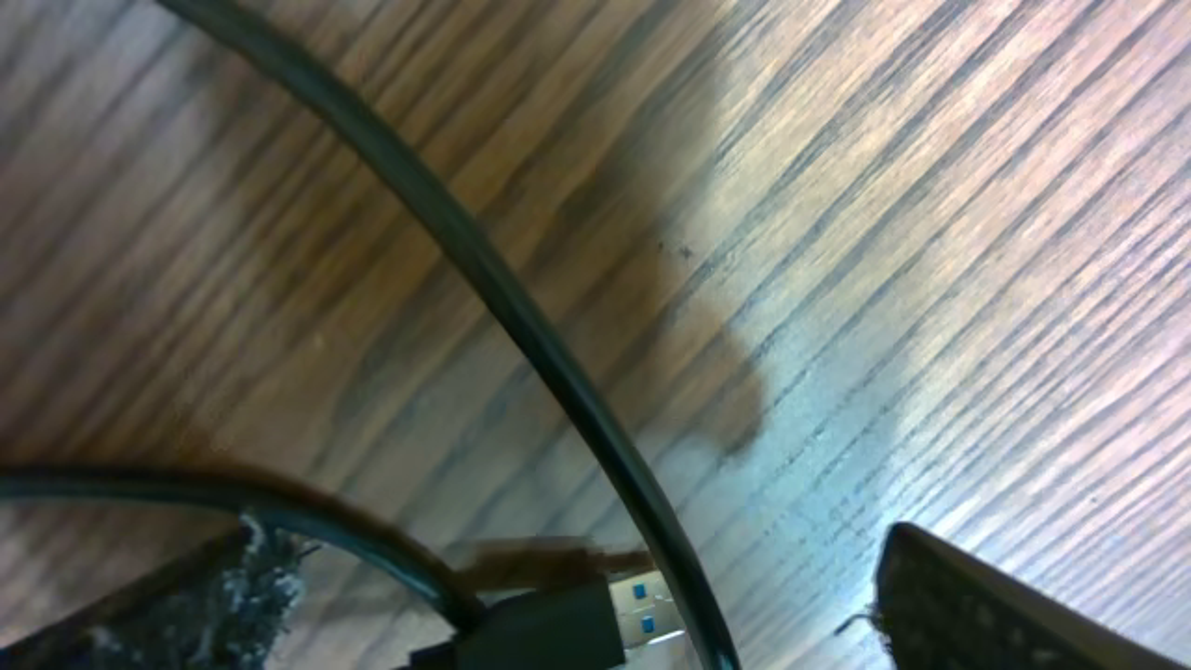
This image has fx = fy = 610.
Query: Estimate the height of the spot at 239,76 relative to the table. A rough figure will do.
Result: roughly 0 mm
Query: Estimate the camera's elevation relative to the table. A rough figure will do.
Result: roughly 87 mm
